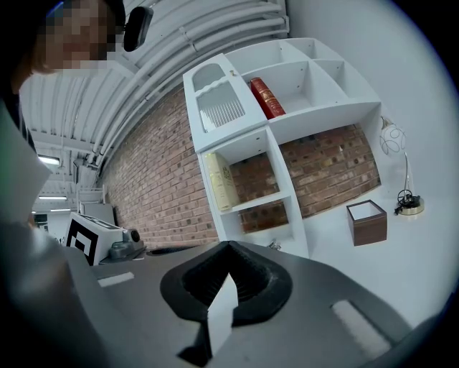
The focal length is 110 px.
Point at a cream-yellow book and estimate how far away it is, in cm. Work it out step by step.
Pixel: (221, 181)
Edges: (213, 152), (230, 209)
Apparent size = √((230 − 213)² + (209 − 152)²) = 59 px
Physical size ≈ 22.0 cm
Distance from the camera = focal length × physical size / apparent size = 110 × 22.0 / 59 = 41.0 cm
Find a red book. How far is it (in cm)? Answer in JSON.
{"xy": [267, 98], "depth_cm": 37.2}
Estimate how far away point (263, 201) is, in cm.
34.8
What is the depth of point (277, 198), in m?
0.334
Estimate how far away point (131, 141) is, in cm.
123.4
